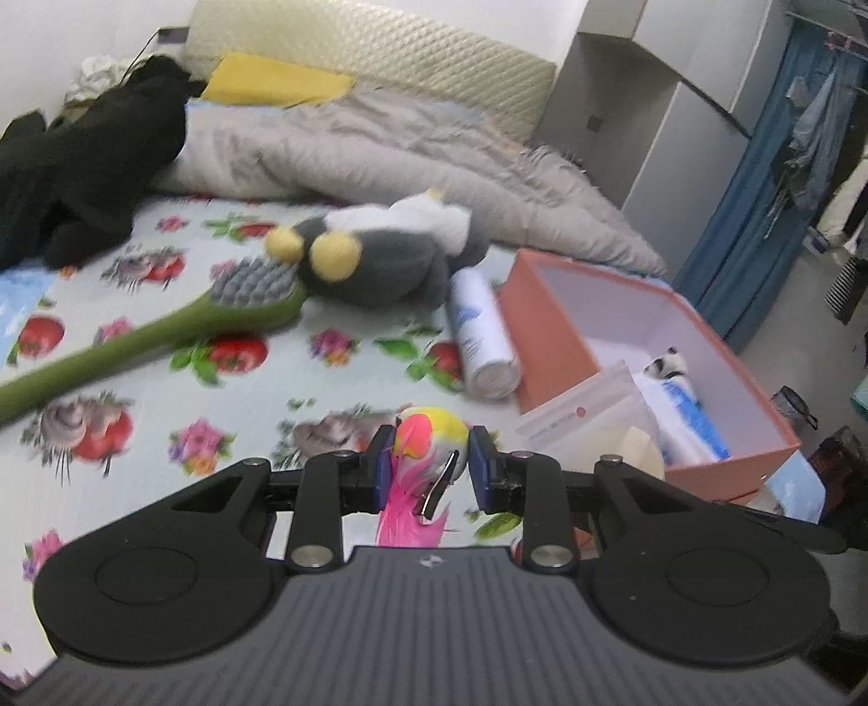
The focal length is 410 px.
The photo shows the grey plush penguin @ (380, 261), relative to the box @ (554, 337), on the left.
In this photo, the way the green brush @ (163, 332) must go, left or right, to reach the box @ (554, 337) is right.
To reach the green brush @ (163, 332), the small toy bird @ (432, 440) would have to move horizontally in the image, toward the left.
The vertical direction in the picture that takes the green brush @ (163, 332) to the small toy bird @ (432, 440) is down.
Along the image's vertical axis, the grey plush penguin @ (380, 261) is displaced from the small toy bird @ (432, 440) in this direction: up.
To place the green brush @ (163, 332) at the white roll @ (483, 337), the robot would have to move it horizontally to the right in the image.
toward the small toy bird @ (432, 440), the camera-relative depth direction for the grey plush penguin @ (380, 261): closer
